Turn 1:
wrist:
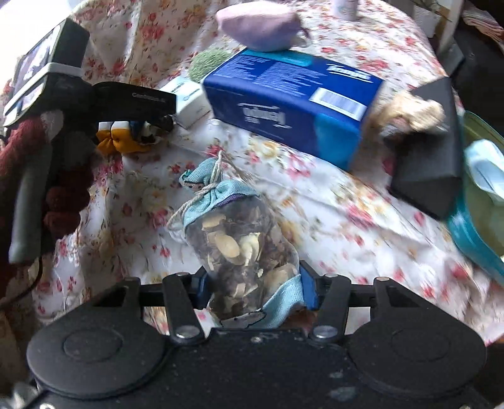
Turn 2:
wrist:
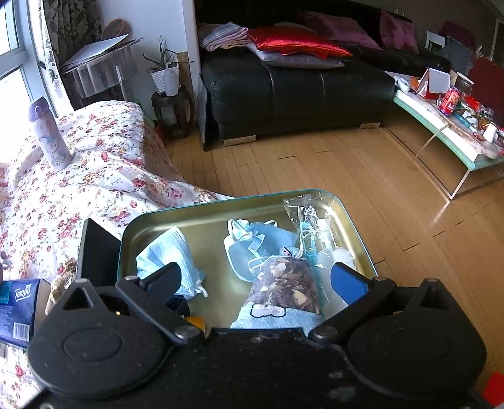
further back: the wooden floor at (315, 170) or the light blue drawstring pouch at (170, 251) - the wooden floor
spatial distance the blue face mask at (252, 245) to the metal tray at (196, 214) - 10.0 centimeters
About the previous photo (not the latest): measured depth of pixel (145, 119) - 17.8 centimeters
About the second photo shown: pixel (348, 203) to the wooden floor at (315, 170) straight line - 20.5 centimeters
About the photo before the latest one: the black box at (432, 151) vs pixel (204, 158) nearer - the black box at (432, 151)
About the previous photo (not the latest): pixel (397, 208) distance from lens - 17.7 centimeters
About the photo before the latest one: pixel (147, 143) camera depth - 21.7 centimeters
